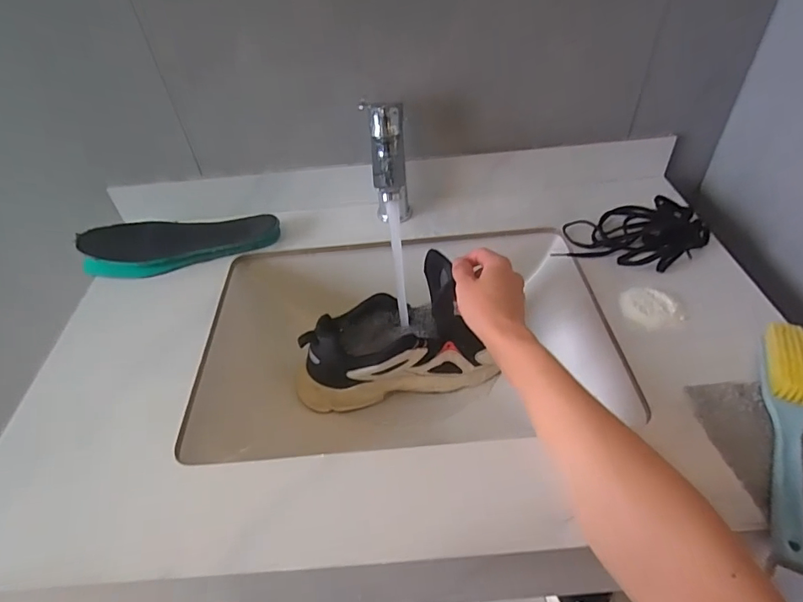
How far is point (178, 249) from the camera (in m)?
0.634
